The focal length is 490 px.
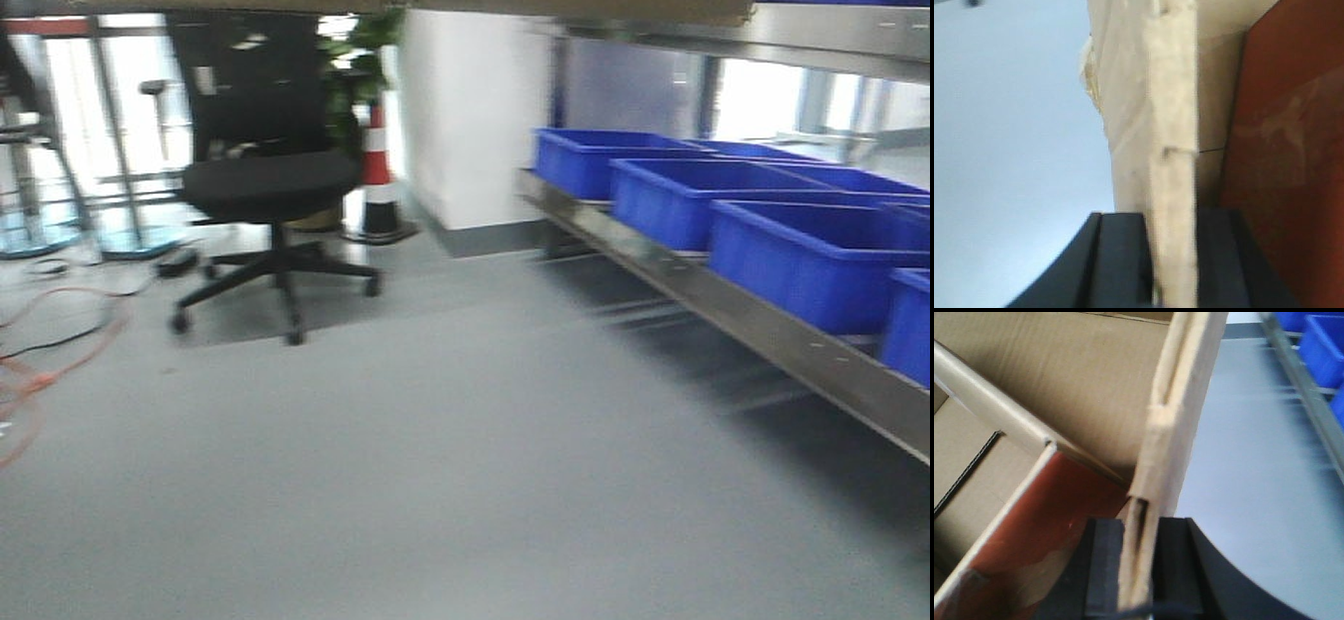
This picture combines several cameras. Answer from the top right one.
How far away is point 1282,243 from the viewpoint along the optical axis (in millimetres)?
220

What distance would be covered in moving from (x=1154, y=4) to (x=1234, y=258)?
5.0 centimetres

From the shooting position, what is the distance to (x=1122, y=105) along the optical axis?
12.5 cm

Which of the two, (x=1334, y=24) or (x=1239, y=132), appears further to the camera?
(x=1239, y=132)

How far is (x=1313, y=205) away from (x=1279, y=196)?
0.038 meters

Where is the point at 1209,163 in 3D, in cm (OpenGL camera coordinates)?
(4.1, -0.6, -28.9)

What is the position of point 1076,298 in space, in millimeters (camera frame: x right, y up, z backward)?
(-10, -22, -80)

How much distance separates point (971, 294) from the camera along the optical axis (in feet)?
3.470

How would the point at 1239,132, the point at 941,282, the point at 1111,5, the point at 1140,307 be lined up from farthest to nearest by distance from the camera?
1. the point at 941,282
2. the point at 1239,132
3. the point at 1111,5
4. the point at 1140,307

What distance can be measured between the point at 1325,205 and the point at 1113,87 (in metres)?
0.095

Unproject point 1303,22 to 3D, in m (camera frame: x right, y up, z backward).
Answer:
(0.082, 0.066, -0.238)

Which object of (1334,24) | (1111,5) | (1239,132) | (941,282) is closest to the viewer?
(1111,5)

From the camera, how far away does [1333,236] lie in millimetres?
170

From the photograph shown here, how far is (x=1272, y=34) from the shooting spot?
0.856ft

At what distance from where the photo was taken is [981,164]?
3.521ft

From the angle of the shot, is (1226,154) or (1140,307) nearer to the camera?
(1140,307)

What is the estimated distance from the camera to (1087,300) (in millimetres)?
86

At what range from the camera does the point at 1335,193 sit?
0.175 m

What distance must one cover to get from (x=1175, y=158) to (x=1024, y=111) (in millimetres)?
1028

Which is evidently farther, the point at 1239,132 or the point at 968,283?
the point at 968,283

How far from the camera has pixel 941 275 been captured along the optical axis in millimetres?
1061

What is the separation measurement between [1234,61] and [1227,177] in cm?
6.9

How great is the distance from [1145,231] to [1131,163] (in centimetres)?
2.3
